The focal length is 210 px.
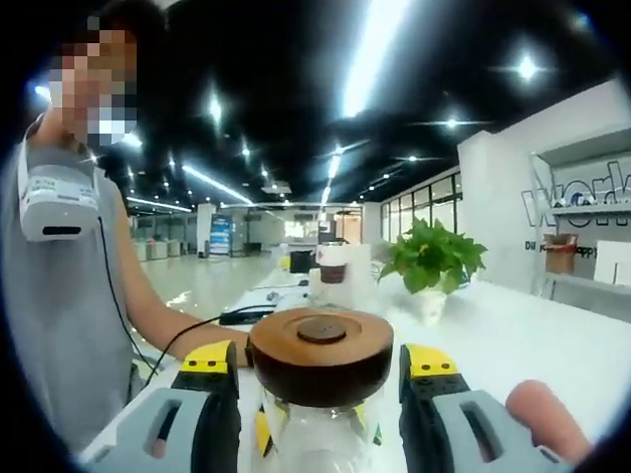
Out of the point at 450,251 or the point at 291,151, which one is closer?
the point at 450,251

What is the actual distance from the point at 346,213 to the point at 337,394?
5.684m

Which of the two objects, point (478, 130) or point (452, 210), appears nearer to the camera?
point (478, 130)

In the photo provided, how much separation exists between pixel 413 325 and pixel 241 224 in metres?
5.781

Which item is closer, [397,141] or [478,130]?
[478,130]

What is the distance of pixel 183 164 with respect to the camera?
383.6 centimetres

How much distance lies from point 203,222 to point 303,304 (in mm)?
5968

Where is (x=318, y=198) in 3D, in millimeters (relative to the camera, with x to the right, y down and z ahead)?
(66, -1049, 5792)

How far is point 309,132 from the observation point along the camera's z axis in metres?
3.180

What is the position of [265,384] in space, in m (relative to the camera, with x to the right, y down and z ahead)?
(-0.025, 0.071, 0.082)

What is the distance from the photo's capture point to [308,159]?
418.6cm

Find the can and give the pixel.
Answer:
(318, 439)

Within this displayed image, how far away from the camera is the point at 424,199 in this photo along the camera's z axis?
4.820 m

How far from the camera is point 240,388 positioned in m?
0.251

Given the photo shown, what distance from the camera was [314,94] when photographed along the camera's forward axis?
2.270 m

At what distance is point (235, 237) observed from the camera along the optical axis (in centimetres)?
567.7

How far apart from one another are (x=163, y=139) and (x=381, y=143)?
3.899m

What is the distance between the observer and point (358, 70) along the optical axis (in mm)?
1585
